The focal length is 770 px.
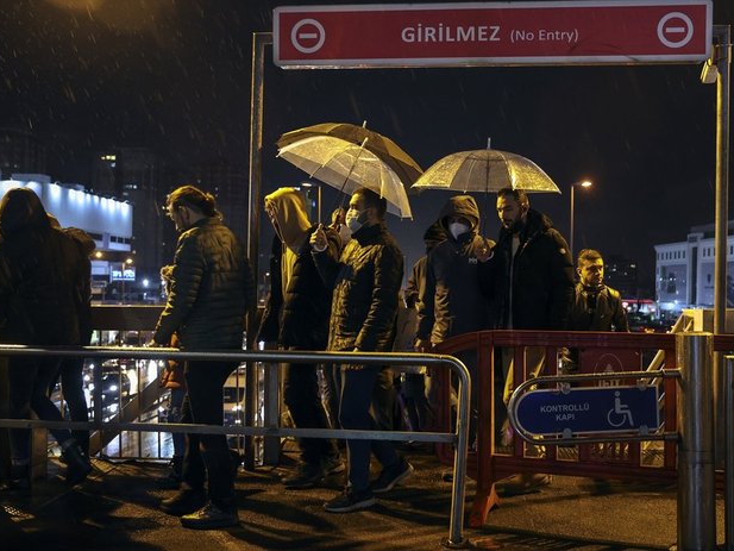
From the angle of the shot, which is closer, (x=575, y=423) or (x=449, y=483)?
(x=575, y=423)

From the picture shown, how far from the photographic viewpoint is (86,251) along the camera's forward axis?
6.47 metres

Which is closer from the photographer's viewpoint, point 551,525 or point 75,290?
point 551,525

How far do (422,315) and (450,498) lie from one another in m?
1.51

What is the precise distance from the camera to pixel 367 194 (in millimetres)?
5520

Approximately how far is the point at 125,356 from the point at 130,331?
8.15 ft

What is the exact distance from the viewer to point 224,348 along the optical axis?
4.97 m

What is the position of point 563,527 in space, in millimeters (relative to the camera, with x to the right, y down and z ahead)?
(1255, 1613, 4945)

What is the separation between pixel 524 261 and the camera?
5957mm

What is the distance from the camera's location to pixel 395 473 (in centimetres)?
575

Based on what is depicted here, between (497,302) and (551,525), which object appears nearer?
(551,525)

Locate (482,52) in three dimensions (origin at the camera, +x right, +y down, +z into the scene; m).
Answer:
(0.89, -1.71, 5.94)

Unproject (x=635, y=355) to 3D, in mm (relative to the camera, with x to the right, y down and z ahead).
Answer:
(1706, 506, 4909)

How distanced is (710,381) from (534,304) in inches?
73.4

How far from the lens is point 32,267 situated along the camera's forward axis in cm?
575

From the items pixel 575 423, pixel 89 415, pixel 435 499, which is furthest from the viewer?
pixel 89 415

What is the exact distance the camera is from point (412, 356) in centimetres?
443

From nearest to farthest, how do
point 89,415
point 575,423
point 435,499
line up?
point 575,423 < point 435,499 < point 89,415

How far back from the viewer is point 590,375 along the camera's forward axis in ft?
14.3

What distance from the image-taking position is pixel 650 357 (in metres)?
5.59

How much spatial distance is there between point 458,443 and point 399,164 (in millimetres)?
3003

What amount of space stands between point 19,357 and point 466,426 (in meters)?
3.07

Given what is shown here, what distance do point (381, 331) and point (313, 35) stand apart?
8.11ft
